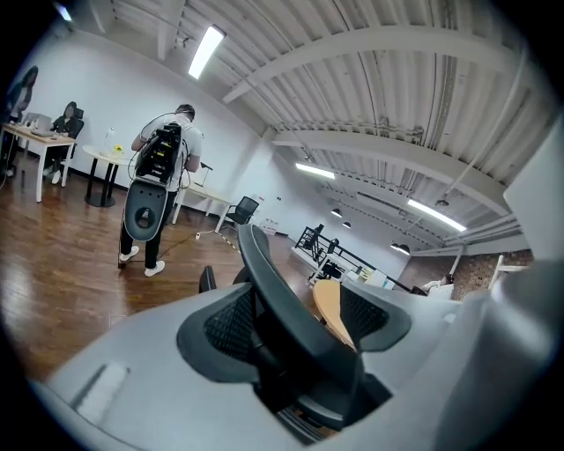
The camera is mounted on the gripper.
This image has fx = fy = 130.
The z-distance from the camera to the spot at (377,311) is 4.9 centimetres.
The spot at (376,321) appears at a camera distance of 4.8 centimetres.
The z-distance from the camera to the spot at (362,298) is 6.2 centimetres.
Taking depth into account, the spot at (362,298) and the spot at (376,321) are 1.5 centimetres apart.
